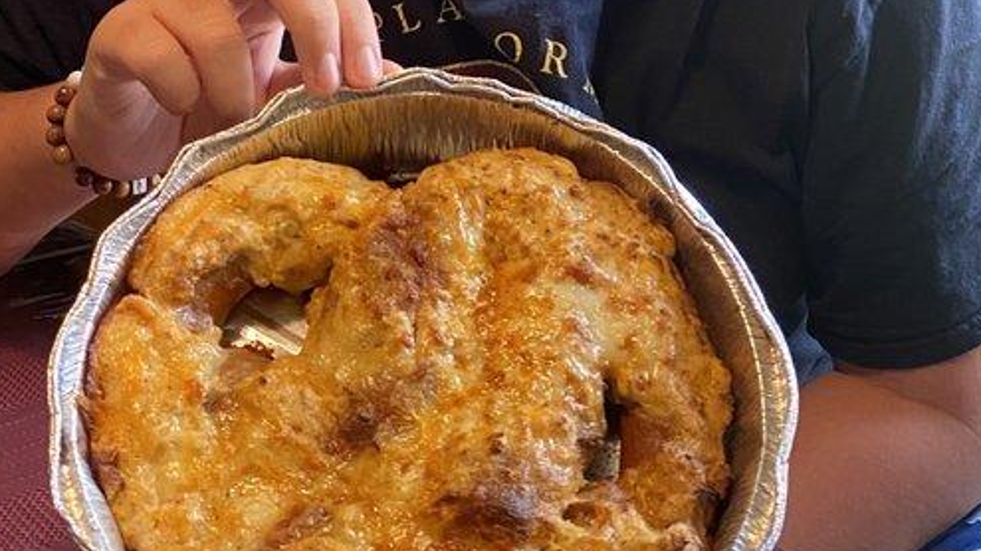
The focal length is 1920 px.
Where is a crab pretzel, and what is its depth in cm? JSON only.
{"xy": [413, 429], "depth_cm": 58.4}
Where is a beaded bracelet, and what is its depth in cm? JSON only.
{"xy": [70, 157], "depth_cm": 79.0}
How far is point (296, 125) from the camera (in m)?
0.65
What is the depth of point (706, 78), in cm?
80.3
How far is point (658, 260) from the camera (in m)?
0.62
